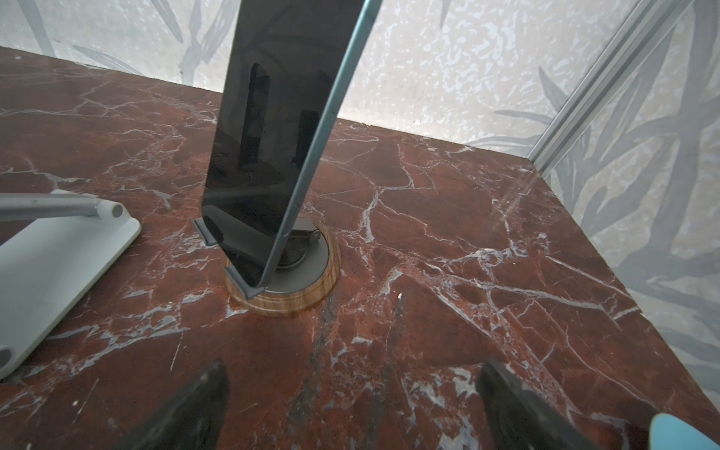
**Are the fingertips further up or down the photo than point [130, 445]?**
up

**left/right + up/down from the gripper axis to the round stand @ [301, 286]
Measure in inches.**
1.3 inches left and 1.2 inches down

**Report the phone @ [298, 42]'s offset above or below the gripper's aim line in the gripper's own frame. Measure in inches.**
4.1 inches up

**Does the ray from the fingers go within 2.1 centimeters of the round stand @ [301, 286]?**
no

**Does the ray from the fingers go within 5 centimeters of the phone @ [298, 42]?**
no

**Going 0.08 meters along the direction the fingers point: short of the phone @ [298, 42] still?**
no

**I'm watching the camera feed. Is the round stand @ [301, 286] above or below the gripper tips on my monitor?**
above

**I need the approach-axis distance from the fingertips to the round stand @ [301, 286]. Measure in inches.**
3.3 inches

